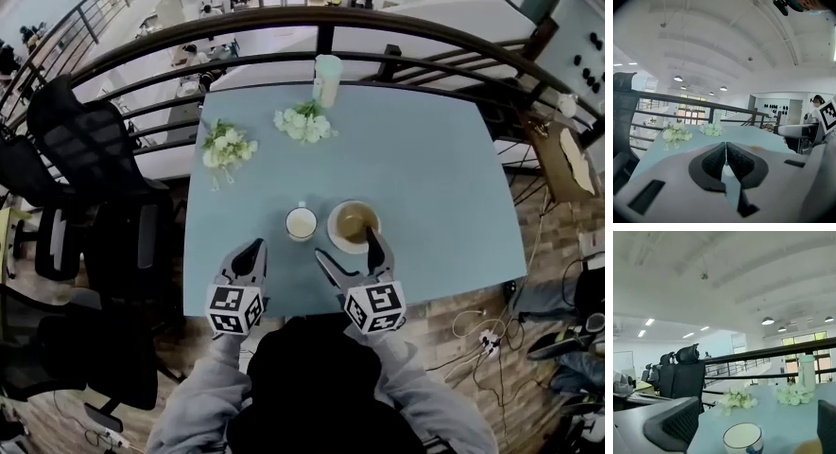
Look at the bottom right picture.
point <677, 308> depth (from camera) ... 318 centimeters
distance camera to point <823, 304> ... 397 centimeters
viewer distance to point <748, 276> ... 351 centimeters
